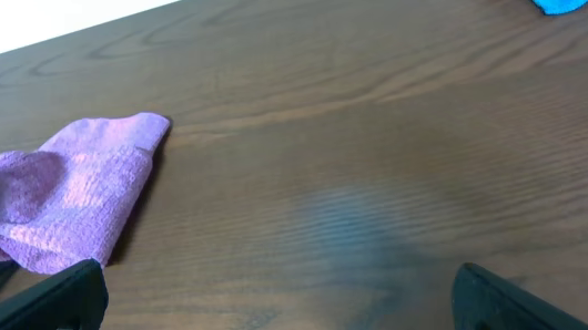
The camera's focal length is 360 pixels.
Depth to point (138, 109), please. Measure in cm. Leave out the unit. 42.5
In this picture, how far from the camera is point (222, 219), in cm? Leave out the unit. 30.4
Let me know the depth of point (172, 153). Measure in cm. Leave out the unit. 36.6
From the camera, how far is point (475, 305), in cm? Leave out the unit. 8.8
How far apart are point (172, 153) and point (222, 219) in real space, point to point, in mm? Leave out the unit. 108
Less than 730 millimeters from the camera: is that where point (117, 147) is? Yes.
